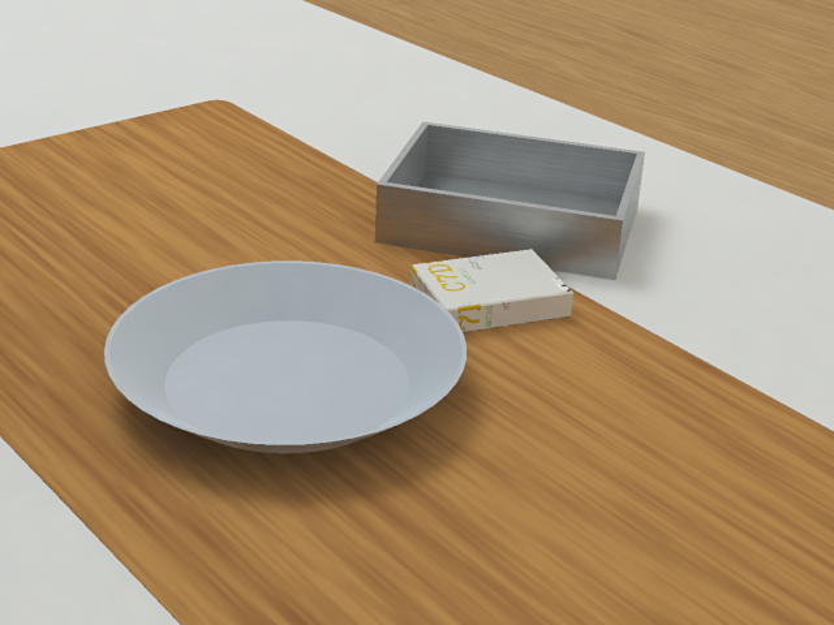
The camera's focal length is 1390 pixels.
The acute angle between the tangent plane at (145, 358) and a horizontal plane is 41°.
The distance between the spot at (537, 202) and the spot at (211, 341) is 22.8cm.
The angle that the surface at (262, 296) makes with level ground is 40°.
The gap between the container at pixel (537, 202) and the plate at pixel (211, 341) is 7.0cm.
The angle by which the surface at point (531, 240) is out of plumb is 0°.
